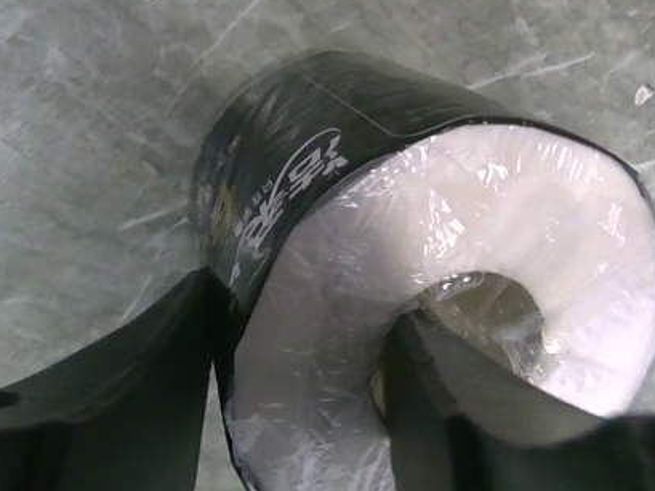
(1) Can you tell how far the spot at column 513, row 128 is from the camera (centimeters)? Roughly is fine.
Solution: About 11 cm.
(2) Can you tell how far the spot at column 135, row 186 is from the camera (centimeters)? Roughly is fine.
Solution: About 20 cm.
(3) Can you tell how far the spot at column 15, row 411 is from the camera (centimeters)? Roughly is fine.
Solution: About 7 cm.
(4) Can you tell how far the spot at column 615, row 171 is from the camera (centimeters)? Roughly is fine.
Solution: About 12 cm.
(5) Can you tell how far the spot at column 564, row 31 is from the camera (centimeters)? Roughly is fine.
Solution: About 23 cm.
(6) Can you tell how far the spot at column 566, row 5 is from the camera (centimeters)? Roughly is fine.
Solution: About 23 cm.
